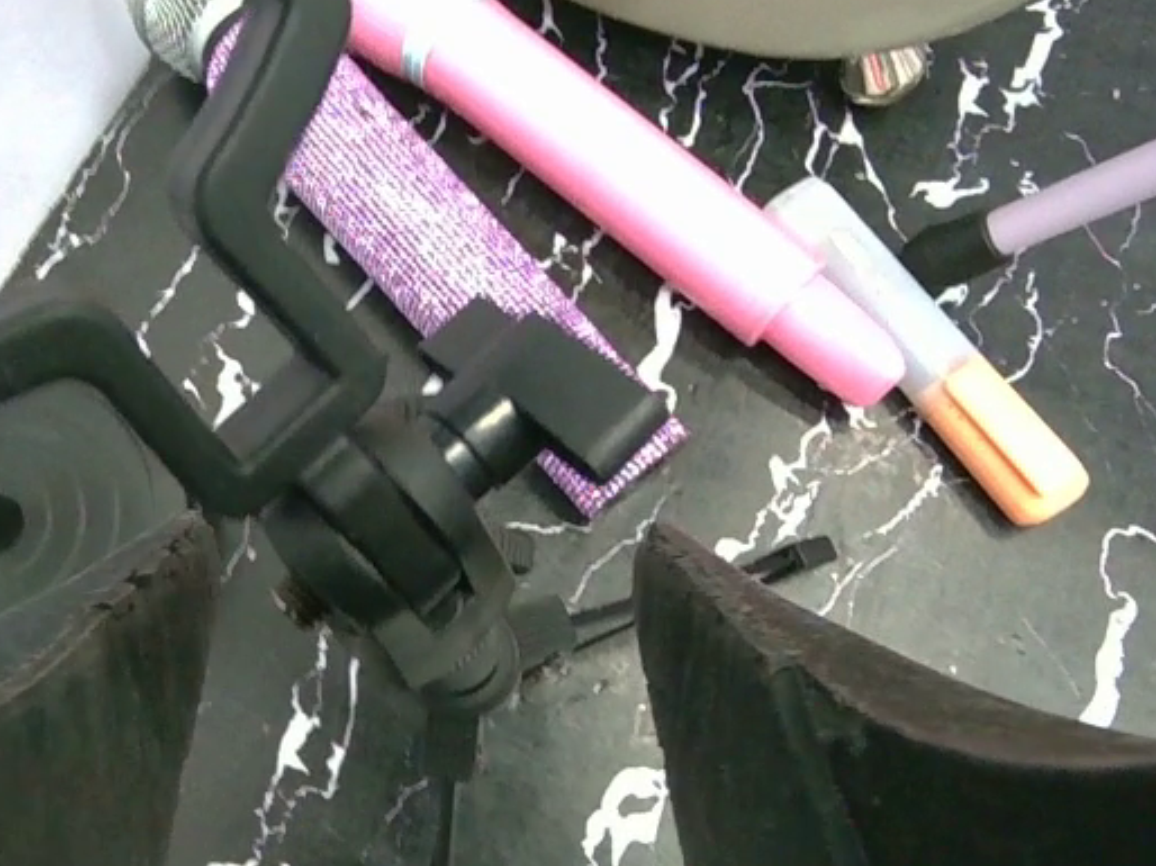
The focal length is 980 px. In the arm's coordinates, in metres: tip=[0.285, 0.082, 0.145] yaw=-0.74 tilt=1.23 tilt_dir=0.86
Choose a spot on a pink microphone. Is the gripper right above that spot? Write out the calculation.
Pink microphone: pixel (437, 32)
Spot straight below the gripper: (465, 647)
Offset right in the image: about -0.005 m
Offset up in the image: about 0.176 m
Image right, in the arm's axes = (cos(yaw), sin(yaw)) = (cos(-0.74), sin(-0.74)) = (0.738, -0.674)
Image up, in the arm's axes = (-sin(yaw), cos(yaw)) = (0.674, 0.738)
Move = offset right * image right + offset up * image up = -0.005 * (0.738, -0.674) + 0.176 * (0.674, 0.738) = (0.115, 0.133) m
New position = tip + move = (0.285, 0.082) + (0.115, 0.133) = (0.400, 0.215) m
Length of the move = sqrt(0.115^2 + 0.133^2) = 0.176 m
Lined up (within 0.02 m)? 0.176 >= 0.02, so no
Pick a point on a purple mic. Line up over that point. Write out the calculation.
Purple mic: pixel (372, 178)
Spot straight below the gripper: (465, 647)
Offset right in the image: about -0.025 m
Offset up in the image: about 0.126 m
Image right, in the arm's axes = (cos(yaw), sin(yaw)) = (cos(-0.74), sin(-0.74)) = (0.738, -0.674)
Image up, in the arm's axes = (-sin(yaw), cos(yaw)) = (0.674, 0.738)
Move = offset right * image right + offset up * image up = -0.025 * (0.738, -0.674) + 0.126 * (0.674, 0.738) = (0.066, 0.110) m
New position = tip + move = (0.285, 0.082) + (0.066, 0.110) = (0.351, 0.192) m
Length of the move = sqrt(0.066^2 + 0.110^2) = 0.128 m
Lined up before moving (within 0.02 m)? 0.128 >= 0.02, so no
